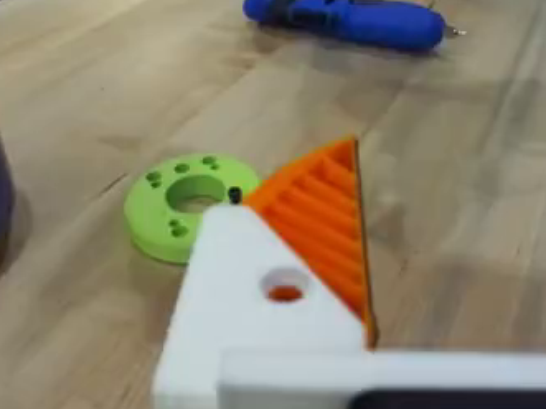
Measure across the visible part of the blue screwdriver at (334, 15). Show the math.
Actual size ≈ 22.6 cm
Opposite edges: (244, 1), (456, 34)
Size in the image = sqrt((456 - 244)^2 + (34 - 1)^2) = 215 px
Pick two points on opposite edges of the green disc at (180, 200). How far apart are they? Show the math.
Actual size ≈ 8.7 cm
Opposite edges: (137, 247), (223, 155)
Size in the image = sqrt((223 - 137)^2 + (247 - 155)^2) = 126 px
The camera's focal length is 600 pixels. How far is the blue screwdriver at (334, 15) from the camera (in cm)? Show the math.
Distance from the camera = focal length * actual size / size in the image = 600 * 22.6 / 215 = 63.1 cm
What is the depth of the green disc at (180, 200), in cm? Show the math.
Distance from the camera = focal length * actual size / size in the image = 600 * 8.7 / 126 = 41.4 cm
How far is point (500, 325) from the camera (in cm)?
34.5
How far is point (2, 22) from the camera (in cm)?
61.4
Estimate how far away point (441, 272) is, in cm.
37.3
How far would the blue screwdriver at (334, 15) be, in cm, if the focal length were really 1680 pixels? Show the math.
Distance from the camera = focal length * actual size / size in the image = 1680 * 22.6 / 215 = 176.6 cm
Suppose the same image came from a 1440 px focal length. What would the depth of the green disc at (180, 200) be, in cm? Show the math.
Distance from the camera = focal length * actual size / size in the image = 1440 * 8.7 / 126 = 99.4 cm
